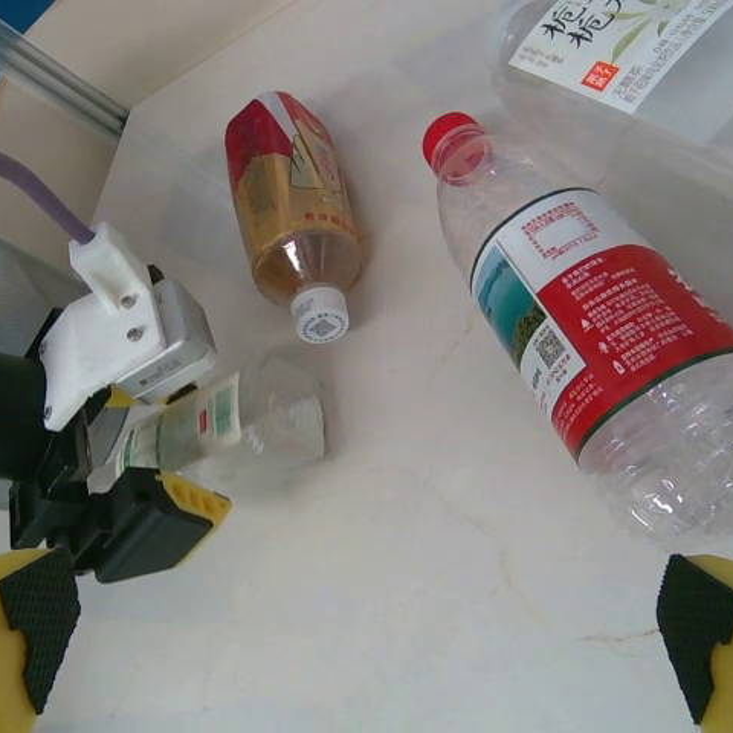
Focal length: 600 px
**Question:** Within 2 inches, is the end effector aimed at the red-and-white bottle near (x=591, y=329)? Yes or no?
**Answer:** No.

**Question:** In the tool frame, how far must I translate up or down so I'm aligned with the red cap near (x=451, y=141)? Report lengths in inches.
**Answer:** It's 1.5 inches up.

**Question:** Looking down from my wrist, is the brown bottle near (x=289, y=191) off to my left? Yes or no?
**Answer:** Yes.

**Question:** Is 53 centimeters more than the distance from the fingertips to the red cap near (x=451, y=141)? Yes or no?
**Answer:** Yes.

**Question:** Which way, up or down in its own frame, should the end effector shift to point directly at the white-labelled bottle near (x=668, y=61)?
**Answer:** Move the gripper up.

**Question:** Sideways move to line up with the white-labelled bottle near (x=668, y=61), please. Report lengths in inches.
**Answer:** Maybe 4.4 inches right.

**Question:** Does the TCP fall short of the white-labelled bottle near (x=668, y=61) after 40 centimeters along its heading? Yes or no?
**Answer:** No.

